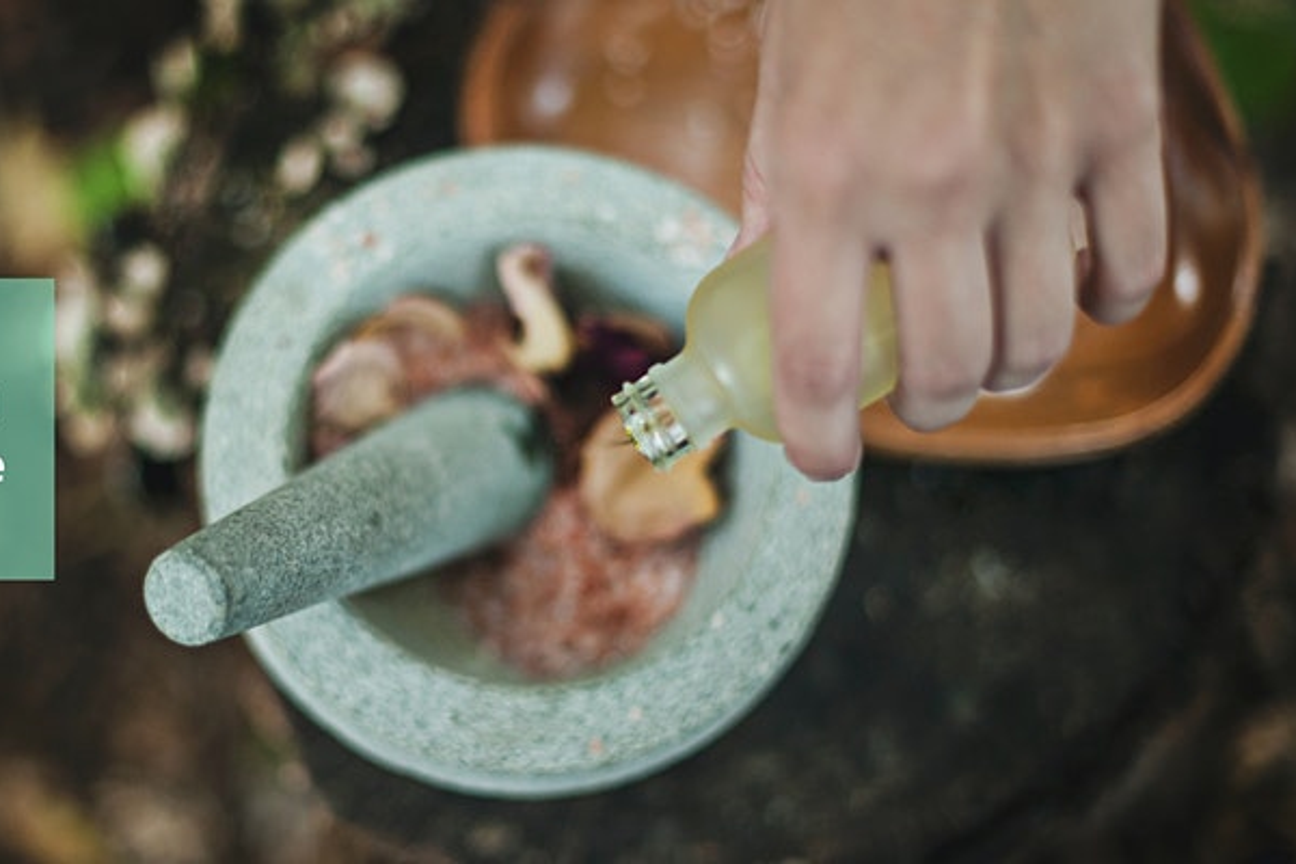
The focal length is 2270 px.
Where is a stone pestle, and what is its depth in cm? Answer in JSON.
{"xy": [357, 519], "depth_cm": 46.9}
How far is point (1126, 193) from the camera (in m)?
0.43
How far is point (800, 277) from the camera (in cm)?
41.3
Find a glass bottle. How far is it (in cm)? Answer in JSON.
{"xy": [737, 363], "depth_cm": 44.1}
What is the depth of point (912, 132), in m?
0.41
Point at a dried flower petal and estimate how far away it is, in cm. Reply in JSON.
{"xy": [642, 489], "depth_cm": 53.2}
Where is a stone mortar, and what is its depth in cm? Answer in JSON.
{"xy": [409, 627], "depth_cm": 53.0}
